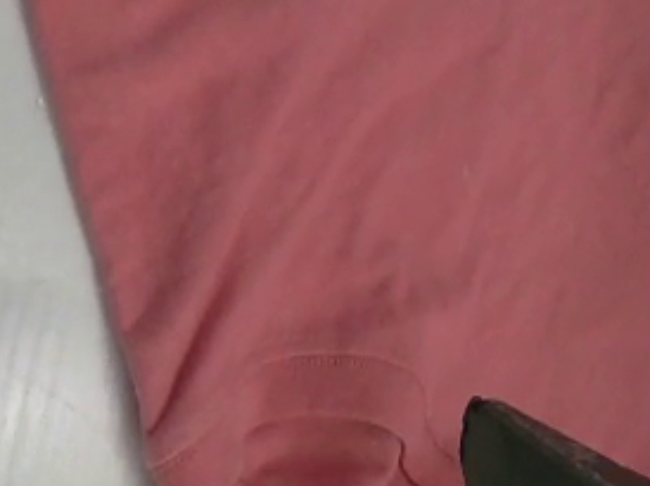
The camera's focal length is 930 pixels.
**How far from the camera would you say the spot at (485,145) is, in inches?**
12.9 inches.

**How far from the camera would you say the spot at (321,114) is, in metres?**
0.275 metres.

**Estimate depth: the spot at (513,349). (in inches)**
13.5 inches.

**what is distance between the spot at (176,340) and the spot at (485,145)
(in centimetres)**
13.9 centimetres.

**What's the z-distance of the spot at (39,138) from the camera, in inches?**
8.4 inches.

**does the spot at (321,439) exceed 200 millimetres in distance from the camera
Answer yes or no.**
Yes.

